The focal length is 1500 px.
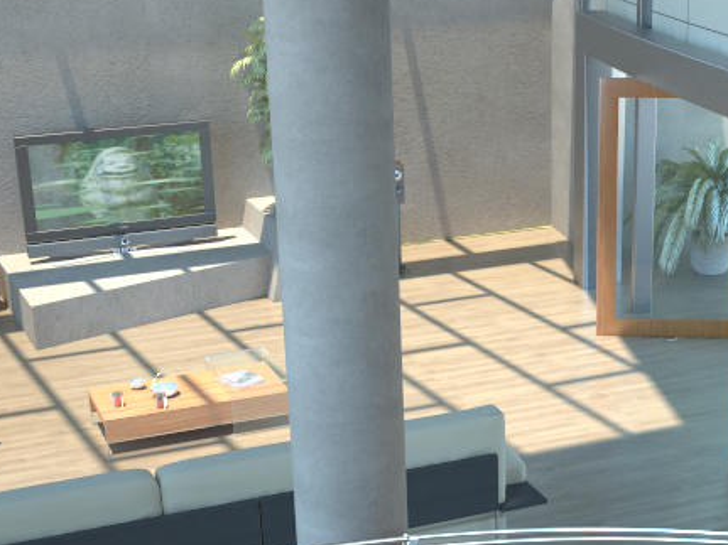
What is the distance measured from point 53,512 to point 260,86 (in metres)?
6.39

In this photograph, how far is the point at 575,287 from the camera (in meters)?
12.6

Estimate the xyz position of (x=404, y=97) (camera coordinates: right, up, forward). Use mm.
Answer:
(377, 1589, 13747)

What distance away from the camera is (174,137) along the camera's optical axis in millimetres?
12740

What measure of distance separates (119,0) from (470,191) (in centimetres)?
366

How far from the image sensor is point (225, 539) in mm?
7117

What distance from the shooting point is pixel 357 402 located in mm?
4802

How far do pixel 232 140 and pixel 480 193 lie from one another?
2.46 metres

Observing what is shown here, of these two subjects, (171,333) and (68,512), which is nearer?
(68,512)

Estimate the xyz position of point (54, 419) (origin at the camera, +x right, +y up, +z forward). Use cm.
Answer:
(-206, -99, 1024)

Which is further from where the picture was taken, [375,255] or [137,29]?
[137,29]

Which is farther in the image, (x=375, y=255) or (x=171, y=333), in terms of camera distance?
(x=171, y=333)

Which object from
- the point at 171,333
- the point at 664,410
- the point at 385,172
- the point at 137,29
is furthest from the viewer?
the point at 137,29

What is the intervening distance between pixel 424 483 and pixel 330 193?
122 inches

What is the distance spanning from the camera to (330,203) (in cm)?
461

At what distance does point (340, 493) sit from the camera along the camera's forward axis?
489 cm

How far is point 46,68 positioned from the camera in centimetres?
1266

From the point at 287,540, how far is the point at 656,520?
90.6 inches

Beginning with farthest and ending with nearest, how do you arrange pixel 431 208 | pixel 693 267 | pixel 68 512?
pixel 431 208
pixel 693 267
pixel 68 512

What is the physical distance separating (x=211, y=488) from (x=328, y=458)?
233 cm

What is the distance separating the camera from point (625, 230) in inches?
440

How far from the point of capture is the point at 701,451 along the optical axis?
922 cm

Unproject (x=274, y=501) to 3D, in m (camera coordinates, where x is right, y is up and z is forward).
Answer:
(-0.42, -1.10, 7.15)
